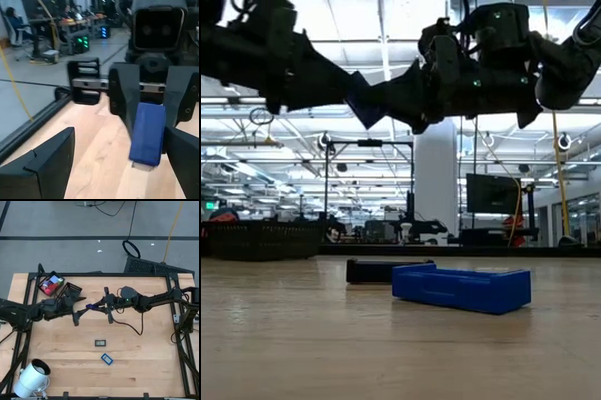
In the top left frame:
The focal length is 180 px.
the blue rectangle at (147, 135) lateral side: right
